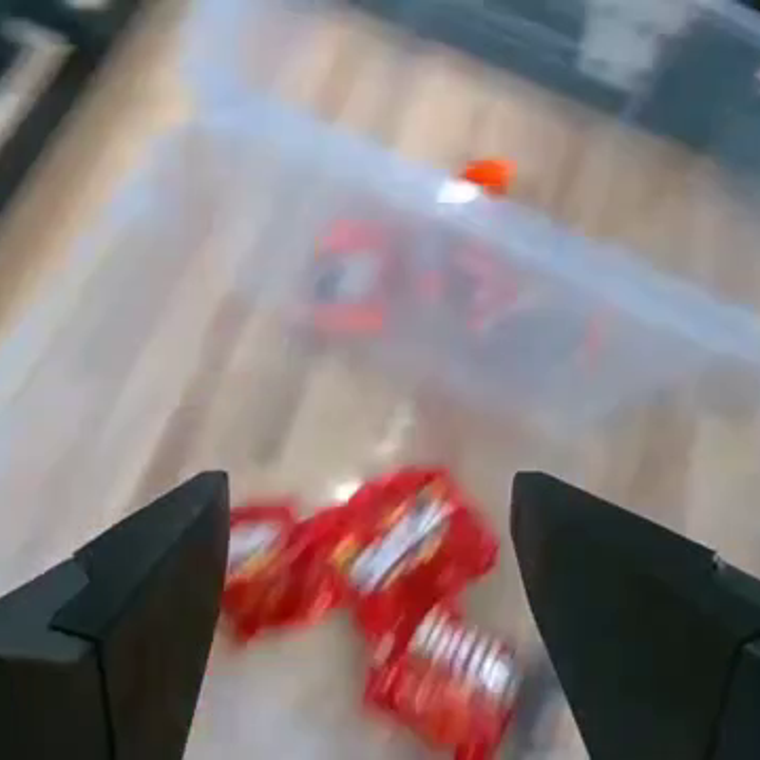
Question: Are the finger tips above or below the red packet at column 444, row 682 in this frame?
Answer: Above

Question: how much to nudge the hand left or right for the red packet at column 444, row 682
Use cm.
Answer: Right 4.4 cm

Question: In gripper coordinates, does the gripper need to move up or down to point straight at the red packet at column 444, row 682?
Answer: Down

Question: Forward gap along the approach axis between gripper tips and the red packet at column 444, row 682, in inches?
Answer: 5.5 in

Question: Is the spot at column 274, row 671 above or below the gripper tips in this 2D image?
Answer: Below

